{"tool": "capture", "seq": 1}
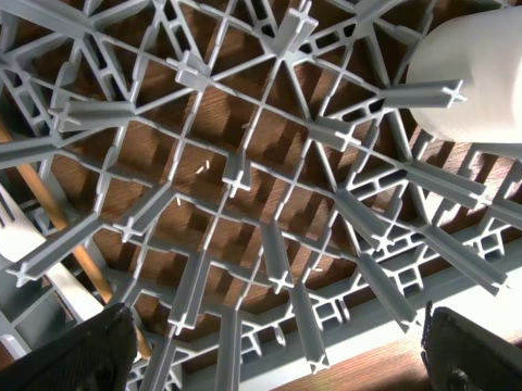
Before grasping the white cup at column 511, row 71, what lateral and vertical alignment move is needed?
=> Roughly 94 millimetres to the right and 58 millimetres up.
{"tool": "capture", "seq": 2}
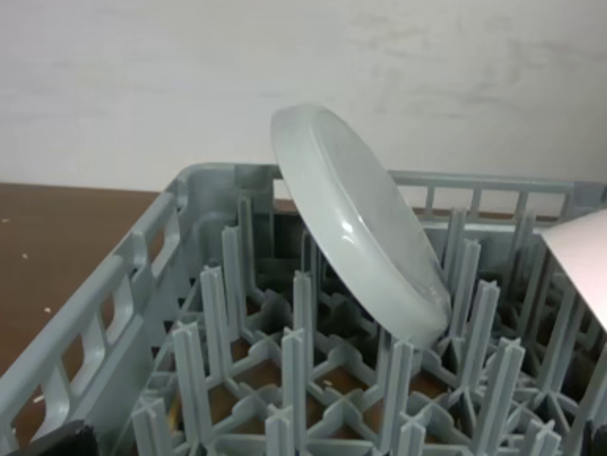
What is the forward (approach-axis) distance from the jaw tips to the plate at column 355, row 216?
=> 179 millimetres along the approach axis.
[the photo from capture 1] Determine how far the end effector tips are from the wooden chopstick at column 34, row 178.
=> About 198 millimetres from the wooden chopstick at column 34, row 178.
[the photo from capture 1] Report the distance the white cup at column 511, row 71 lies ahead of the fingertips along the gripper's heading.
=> That'd be 81 millimetres.
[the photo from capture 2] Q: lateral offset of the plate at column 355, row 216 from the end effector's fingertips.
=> 6 millimetres to the right to line up with the plate at column 355, row 216.
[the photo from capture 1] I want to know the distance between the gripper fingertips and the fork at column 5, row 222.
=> About 184 millimetres from the fork at column 5, row 222.
